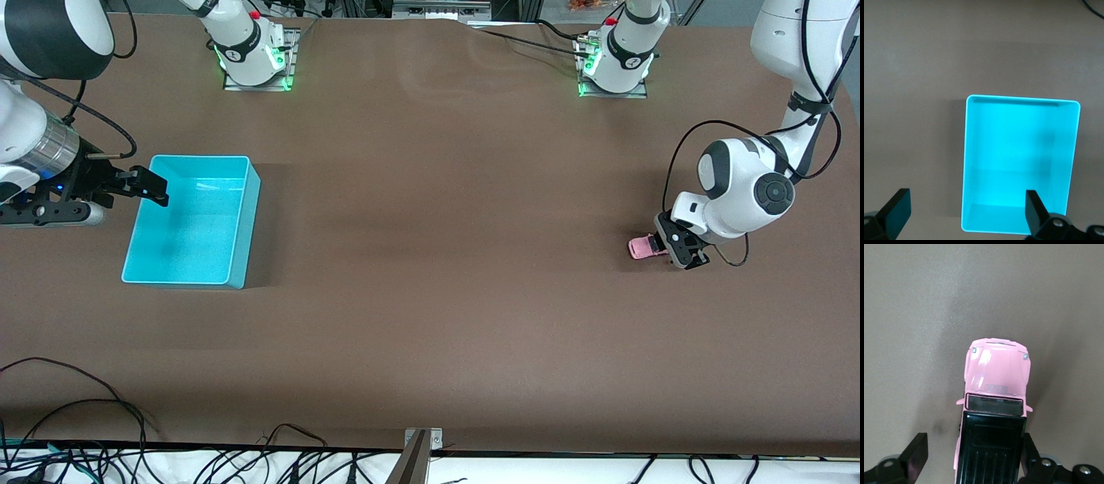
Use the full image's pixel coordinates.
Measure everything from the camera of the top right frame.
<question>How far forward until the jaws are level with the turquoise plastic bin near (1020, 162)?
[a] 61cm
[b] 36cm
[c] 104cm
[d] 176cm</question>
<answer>[b] 36cm</answer>
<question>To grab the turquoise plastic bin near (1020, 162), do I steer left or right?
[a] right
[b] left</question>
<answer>[a] right</answer>
